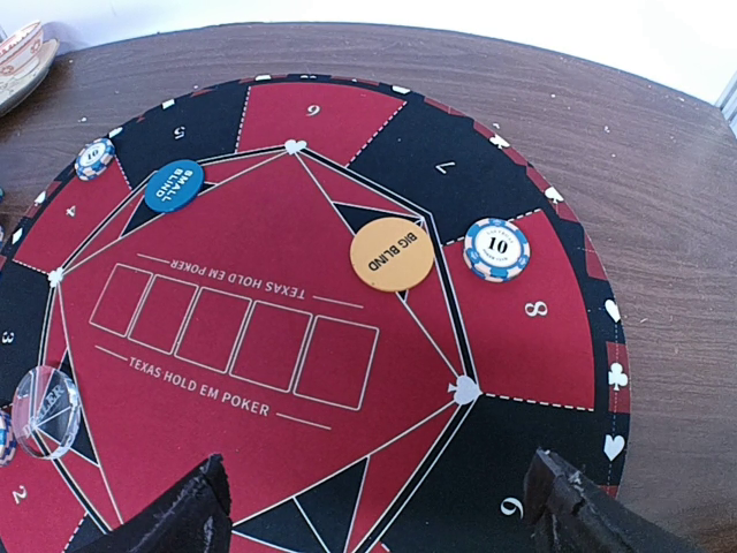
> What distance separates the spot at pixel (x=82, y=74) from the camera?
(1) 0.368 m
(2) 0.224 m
1
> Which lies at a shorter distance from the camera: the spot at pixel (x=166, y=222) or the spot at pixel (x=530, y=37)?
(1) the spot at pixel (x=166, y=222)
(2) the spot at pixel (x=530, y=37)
1
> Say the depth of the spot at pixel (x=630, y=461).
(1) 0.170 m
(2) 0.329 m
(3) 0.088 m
1
